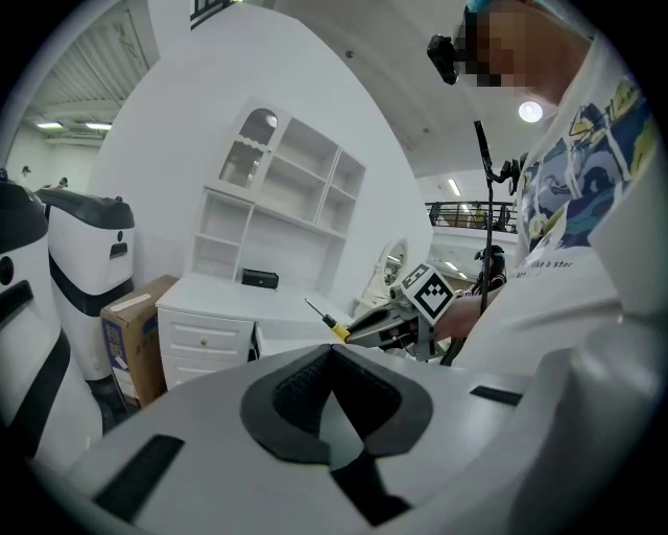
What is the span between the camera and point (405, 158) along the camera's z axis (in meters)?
1.66

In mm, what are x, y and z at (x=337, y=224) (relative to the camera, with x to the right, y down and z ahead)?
(34, -364, 1291)

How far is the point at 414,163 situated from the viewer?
13.966 ft

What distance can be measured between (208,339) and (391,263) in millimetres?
1948

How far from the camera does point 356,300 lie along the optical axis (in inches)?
66.70

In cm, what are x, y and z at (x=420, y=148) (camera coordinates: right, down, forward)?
(278.8, -382.9, 399.1)

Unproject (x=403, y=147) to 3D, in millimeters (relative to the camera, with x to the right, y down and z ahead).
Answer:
(2196, -3770, 4016)

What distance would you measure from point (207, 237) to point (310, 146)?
3.183 feet

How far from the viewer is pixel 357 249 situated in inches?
60.49

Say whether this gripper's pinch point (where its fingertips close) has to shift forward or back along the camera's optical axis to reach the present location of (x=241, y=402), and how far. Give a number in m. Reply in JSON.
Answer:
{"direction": "back", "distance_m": 0.067}

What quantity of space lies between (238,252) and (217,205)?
0.39 meters

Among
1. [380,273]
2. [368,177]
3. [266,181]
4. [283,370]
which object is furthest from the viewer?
[380,273]

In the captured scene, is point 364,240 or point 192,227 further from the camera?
point 364,240

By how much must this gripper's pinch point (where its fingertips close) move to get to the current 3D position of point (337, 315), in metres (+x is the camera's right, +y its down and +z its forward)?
(0.018, 0.246, 0.855)

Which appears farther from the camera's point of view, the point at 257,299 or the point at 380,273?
the point at 380,273

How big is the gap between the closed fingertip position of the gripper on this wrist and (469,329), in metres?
0.26

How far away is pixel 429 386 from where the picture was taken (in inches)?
2.10

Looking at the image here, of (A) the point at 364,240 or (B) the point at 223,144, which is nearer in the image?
(B) the point at 223,144

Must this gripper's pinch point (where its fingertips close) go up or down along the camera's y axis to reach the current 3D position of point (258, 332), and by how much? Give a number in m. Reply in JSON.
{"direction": "down", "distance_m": 0.216}

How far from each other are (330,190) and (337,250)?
1.518 feet

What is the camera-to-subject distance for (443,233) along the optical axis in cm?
385.4

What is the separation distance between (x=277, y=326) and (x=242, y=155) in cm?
94.5

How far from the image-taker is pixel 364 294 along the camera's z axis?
1747mm

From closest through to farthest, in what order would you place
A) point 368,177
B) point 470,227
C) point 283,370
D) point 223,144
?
point 283,370, point 223,144, point 368,177, point 470,227

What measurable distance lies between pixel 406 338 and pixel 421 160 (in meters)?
5.92

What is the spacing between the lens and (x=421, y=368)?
2.70 inches

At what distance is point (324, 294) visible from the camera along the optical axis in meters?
1.29
